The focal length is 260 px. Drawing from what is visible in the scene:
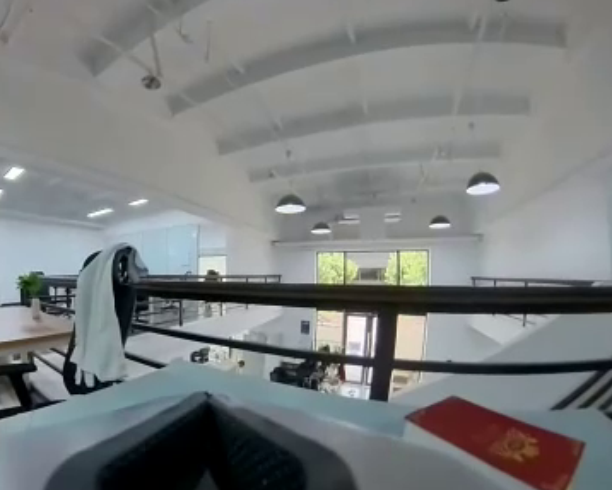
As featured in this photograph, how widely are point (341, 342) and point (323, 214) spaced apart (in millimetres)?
3509

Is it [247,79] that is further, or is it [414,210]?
[414,210]

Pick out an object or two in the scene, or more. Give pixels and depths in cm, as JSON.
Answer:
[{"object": "black railing", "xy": [452, 292], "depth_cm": 71.9}, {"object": "white cloth", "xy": [101, 315], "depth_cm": 66.3}]

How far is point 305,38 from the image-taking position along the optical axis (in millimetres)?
2763

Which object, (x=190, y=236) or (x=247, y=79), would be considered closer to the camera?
(x=247, y=79)

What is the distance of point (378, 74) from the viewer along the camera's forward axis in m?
3.40

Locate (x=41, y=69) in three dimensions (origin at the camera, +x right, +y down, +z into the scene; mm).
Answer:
(-2830, -2252, 1700)

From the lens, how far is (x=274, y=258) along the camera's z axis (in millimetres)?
6658

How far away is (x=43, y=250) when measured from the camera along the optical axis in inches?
151.43

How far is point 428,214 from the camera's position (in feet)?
21.39

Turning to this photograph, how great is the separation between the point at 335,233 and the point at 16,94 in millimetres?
6542

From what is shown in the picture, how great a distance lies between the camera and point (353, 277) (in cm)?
660.7

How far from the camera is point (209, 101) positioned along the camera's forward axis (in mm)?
3285

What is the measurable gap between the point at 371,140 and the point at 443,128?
130.0cm

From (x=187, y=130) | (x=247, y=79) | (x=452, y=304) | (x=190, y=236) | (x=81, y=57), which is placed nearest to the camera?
(x=452, y=304)

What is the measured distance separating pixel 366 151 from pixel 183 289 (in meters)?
5.21

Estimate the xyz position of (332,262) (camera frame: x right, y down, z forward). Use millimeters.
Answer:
(663, 417, 6593)

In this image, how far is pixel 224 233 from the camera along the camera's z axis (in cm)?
562.3
